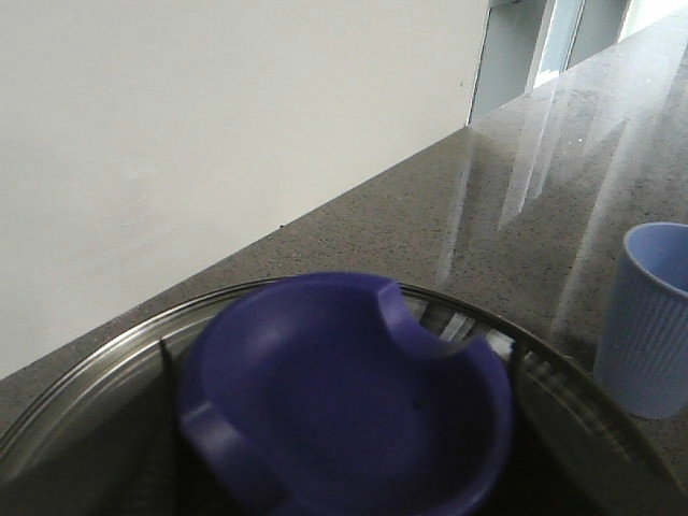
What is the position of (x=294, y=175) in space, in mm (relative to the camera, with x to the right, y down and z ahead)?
(-47, -57, 495)

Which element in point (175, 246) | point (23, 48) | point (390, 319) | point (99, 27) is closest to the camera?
point (390, 319)

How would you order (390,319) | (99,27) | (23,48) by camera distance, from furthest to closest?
(99,27)
(23,48)
(390,319)

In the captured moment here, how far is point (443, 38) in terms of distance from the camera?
1.939 feet

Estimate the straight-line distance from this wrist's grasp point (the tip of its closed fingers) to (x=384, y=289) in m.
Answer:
0.023

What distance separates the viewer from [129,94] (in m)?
0.337

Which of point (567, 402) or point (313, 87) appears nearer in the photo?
point (567, 402)

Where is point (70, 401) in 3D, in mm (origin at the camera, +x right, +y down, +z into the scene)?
(-87, 52, 170)

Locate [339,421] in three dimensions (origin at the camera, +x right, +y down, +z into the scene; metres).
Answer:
(-0.001, 0.036, 0.102)

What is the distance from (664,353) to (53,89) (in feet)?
1.275

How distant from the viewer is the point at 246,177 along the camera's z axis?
44.7 centimetres

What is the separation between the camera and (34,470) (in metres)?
0.068

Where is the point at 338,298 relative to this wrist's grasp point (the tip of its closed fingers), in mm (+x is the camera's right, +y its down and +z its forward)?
(-1, -19, 5)

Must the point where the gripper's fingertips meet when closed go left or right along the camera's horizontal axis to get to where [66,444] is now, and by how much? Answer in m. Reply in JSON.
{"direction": "left", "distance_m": 0.039}

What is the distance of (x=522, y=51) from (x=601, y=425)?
1490 mm

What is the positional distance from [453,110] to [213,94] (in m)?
0.386

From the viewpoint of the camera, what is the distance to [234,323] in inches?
4.47

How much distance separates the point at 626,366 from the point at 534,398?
0.940 feet

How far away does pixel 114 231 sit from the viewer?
0.370 metres

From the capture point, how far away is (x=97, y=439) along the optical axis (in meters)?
0.084

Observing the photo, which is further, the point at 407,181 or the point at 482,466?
the point at 407,181

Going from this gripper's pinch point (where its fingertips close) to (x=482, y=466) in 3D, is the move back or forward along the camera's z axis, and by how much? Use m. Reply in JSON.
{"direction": "back", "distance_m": 0.029}

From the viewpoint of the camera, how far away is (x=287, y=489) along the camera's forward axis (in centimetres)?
8.0

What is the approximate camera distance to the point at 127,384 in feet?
0.307

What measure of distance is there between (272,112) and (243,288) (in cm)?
26.3

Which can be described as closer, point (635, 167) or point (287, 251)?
point (287, 251)

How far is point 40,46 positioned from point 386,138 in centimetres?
36.9
